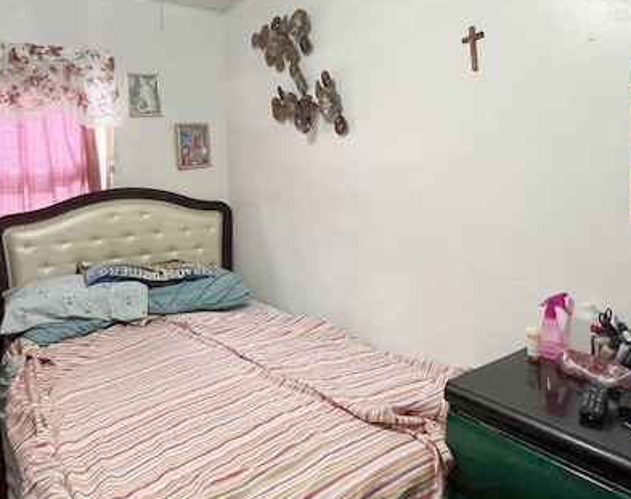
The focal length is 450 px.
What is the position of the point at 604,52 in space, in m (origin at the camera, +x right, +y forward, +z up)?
(0.82, 1.42, 0.58)

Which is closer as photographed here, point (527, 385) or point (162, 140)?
point (527, 385)

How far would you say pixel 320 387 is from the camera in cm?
170

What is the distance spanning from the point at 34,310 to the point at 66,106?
1.19 m

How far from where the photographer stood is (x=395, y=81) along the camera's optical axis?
6.51 ft

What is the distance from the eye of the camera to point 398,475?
1.30m

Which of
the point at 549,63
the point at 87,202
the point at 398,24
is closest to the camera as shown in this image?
the point at 549,63

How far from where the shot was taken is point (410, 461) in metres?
1.34

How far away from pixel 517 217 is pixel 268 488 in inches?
46.8

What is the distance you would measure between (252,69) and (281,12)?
1.34 ft

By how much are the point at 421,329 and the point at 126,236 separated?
176cm

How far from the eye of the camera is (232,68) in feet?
9.61

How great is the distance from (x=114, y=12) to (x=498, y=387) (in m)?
2.76

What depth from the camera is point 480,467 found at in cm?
128

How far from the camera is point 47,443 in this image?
129cm

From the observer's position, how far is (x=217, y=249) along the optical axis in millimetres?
3026

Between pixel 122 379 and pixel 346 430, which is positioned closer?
pixel 346 430

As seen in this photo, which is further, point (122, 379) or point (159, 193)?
point (159, 193)

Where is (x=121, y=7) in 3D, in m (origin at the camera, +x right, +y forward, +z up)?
(-1.22, 2.52, 1.52)

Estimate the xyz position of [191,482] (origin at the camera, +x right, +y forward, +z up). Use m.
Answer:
(-0.33, 1.18, -0.59)

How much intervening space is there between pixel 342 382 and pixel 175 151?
6.22 ft

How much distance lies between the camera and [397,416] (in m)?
1.46

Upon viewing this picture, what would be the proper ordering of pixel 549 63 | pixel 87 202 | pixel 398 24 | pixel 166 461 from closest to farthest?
pixel 166 461 < pixel 549 63 < pixel 398 24 < pixel 87 202
